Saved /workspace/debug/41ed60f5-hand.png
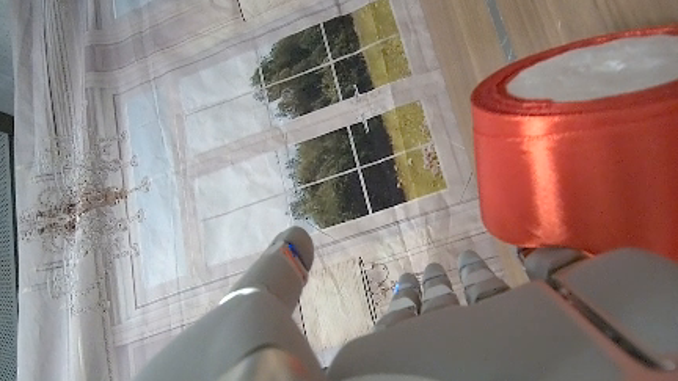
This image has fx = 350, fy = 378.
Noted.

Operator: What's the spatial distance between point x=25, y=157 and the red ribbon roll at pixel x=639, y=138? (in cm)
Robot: 93.9 cm
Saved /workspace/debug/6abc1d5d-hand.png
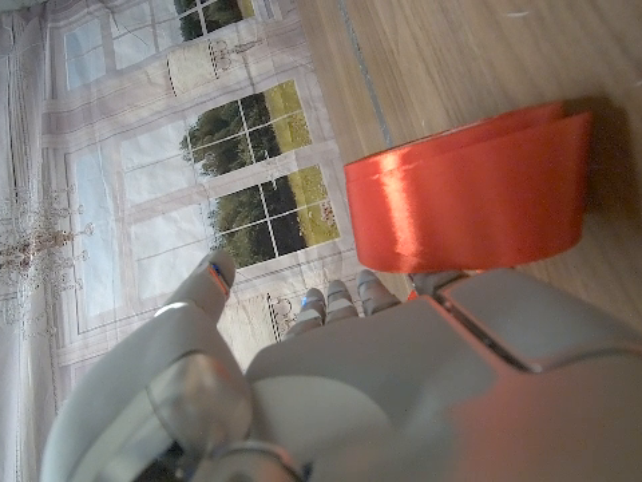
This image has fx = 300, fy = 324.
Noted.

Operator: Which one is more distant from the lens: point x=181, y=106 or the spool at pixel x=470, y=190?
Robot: point x=181, y=106
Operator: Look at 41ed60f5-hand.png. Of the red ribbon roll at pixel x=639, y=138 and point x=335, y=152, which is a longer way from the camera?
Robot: point x=335, y=152
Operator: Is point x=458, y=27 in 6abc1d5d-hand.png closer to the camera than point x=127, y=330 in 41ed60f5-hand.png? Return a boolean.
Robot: true
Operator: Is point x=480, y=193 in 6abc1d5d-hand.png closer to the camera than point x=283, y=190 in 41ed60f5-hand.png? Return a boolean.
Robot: true
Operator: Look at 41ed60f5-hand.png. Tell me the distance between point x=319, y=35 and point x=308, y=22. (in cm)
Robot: 3.4 cm
